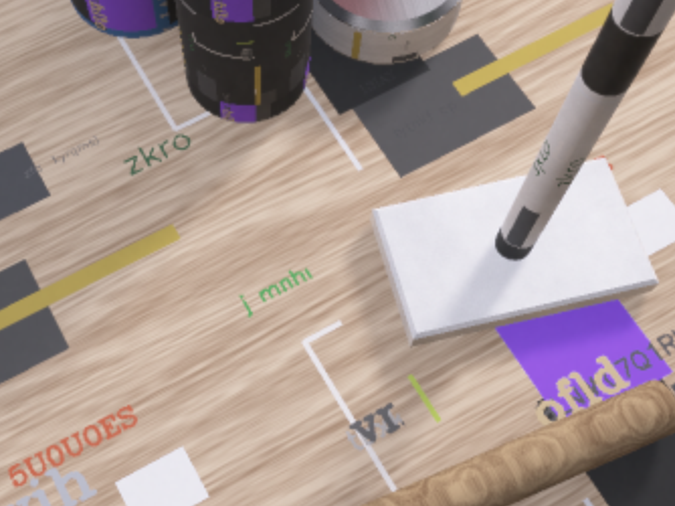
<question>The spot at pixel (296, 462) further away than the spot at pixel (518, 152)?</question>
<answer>No.</answer>
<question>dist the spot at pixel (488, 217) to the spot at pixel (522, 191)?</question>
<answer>Roughly 5.7 cm in a straight line.</answer>
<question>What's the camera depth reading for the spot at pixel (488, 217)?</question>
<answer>Maybe 48.4 cm.</answer>
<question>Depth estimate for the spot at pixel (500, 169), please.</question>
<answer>Maybe 51.3 cm.</answer>
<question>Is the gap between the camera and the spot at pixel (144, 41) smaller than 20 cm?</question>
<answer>No.</answer>
